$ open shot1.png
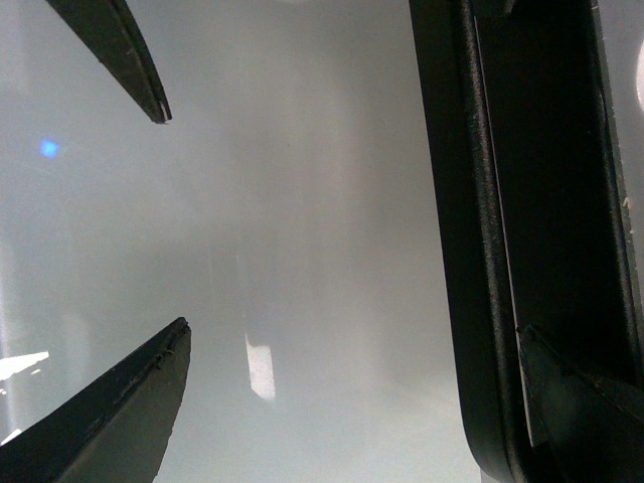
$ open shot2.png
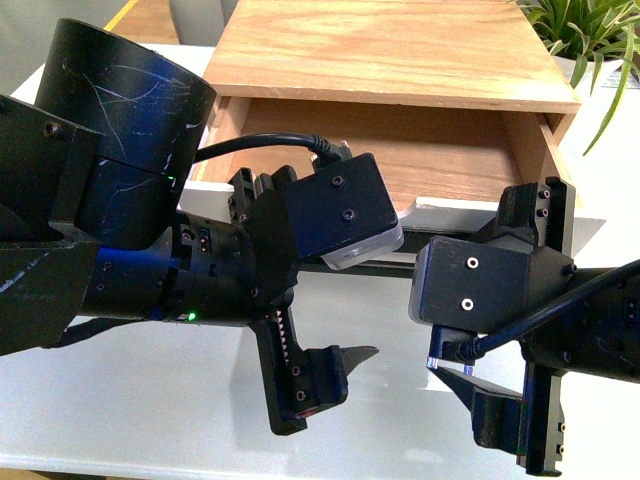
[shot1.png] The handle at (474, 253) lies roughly 3.6 centimeters from the fingertips.
